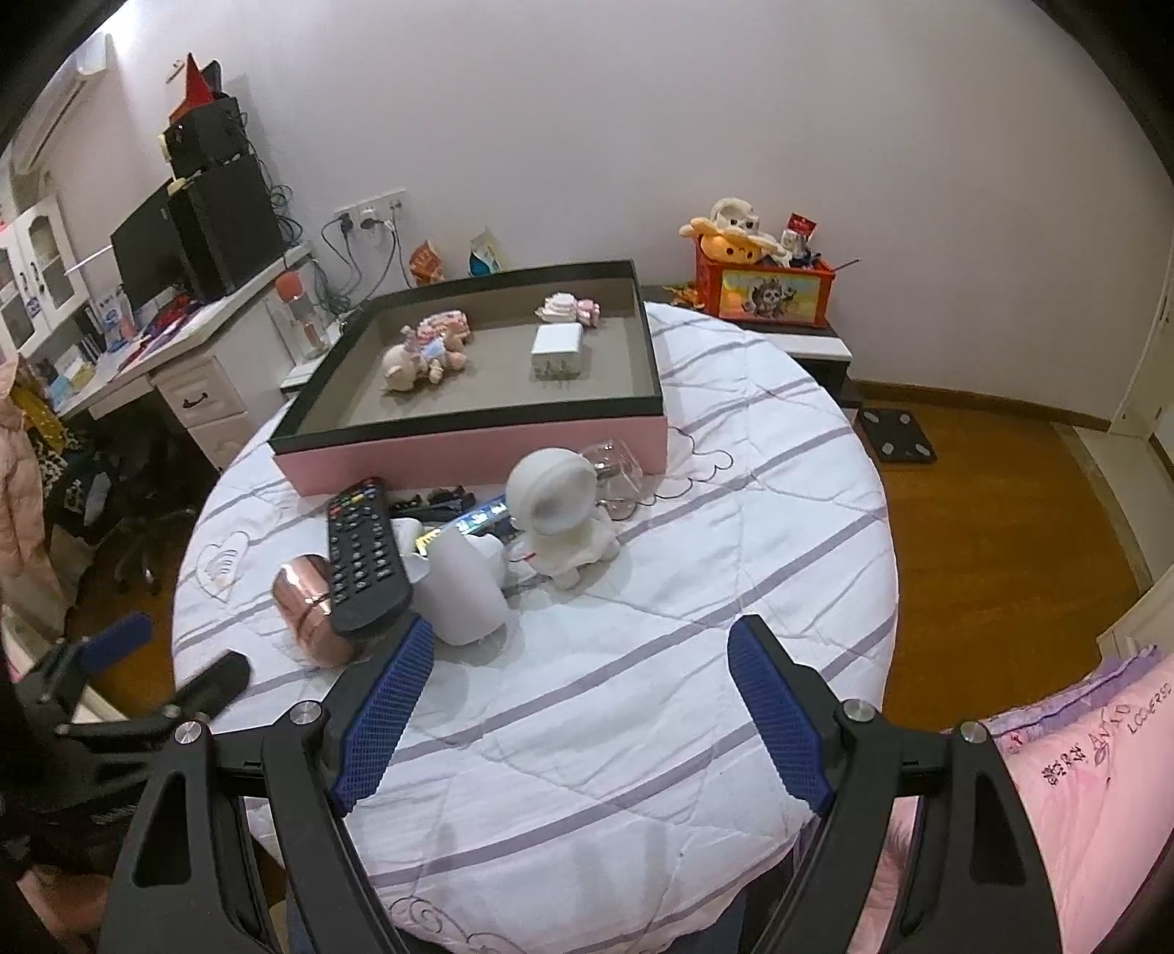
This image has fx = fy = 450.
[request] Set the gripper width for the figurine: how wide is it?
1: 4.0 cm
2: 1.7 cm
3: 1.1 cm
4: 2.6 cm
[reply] 1
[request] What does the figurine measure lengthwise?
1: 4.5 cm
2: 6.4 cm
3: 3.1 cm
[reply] 2
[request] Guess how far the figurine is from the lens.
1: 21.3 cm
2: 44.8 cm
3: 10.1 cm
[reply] 1
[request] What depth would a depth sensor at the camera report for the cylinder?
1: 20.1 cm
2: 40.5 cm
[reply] 1
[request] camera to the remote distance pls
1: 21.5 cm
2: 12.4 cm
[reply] 1
